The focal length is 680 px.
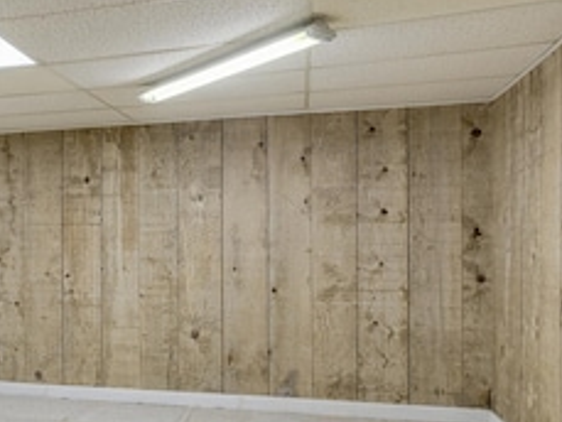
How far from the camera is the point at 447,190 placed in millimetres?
5078

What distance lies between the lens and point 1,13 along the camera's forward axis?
2498mm

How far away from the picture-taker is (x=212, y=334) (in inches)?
201

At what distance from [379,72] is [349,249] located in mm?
1486

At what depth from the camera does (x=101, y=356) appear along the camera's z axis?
5128mm

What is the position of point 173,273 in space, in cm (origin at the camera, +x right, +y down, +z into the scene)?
(-82, 47, 514)

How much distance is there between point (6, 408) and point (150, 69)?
2776mm

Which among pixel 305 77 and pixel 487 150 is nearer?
pixel 305 77

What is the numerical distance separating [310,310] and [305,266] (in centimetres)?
31

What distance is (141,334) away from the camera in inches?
202

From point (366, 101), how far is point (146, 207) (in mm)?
1716

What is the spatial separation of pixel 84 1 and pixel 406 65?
6.23 feet

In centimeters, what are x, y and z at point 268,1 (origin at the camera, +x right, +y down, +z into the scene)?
(-7, -78, 268)

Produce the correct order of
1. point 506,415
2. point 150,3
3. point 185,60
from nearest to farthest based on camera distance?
point 150,3, point 185,60, point 506,415

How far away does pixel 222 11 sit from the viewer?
275 cm

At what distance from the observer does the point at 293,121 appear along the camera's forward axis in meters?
5.12

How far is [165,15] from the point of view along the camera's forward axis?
8.97 feet

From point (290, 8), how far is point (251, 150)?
2361 millimetres

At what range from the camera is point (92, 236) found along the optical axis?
17.0 feet

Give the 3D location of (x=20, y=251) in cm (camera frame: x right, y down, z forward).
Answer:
(-208, 32, 519)

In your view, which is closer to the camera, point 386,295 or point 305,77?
point 305,77

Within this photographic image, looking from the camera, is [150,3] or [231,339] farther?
[231,339]

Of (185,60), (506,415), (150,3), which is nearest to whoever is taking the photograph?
(150,3)
